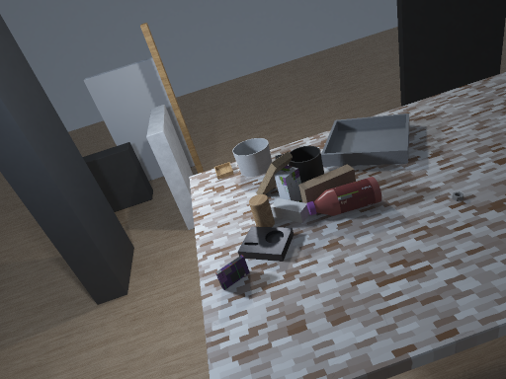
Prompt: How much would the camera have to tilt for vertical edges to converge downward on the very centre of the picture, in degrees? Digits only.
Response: 59

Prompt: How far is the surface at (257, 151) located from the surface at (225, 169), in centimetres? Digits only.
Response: 12

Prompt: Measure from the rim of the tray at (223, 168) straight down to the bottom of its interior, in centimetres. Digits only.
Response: 1

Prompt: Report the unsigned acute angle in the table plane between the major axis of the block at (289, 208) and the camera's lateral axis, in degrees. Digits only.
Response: 36

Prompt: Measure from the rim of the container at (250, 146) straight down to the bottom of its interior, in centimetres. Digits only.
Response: 7

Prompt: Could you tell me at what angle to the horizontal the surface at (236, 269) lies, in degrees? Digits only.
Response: 89

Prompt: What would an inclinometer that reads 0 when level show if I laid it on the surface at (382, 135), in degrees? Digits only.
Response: 0

